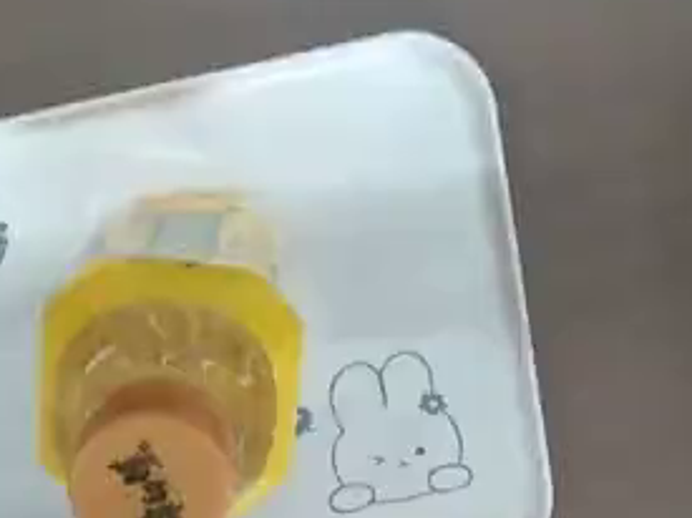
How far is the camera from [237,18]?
1.203 feet

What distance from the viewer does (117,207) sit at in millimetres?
368

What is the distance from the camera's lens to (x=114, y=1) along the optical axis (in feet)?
1.18

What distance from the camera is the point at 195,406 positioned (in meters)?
0.17

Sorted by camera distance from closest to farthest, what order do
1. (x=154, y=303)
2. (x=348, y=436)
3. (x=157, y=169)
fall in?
1. (x=154, y=303)
2. (x=157, y=169)
3. (x=348, y=436)

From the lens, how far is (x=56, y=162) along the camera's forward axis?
1.191 ft

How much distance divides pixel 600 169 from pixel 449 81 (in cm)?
6.9

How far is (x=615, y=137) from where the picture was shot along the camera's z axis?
15.37 inches

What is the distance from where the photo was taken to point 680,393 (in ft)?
1.34

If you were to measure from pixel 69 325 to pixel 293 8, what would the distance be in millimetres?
198

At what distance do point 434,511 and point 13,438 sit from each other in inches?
6.88

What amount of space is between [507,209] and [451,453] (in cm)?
10.0

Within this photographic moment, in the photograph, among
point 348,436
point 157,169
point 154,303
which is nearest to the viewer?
point 154,303

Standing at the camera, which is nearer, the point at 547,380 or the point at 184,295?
the point at 184,295

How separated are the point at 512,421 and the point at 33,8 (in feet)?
0.80

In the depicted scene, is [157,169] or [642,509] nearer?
[157,169]

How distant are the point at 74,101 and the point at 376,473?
0.19 m

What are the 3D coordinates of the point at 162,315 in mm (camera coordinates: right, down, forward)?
(-38, 12, 197)

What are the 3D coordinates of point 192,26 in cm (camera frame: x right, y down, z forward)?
(-5.7, -8.6, 36.5)

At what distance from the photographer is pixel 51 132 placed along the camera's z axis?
1.186ft

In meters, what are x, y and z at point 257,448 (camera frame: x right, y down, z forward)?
(-0.018, 0.038, 0.192)

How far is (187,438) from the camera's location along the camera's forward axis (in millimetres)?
165

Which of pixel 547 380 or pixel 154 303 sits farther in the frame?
pixel 547 380
